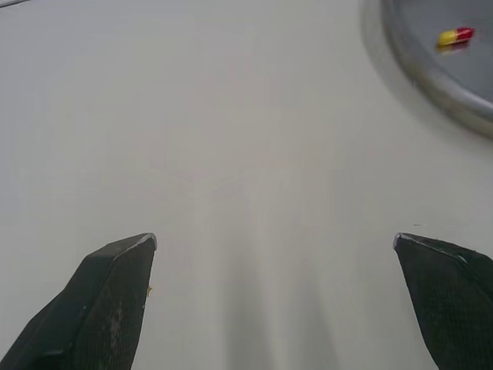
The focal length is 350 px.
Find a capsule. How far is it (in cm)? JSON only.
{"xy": [459, 35], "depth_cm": 19.2}
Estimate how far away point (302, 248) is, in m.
0.16
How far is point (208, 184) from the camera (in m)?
0.18
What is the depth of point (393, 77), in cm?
19.2
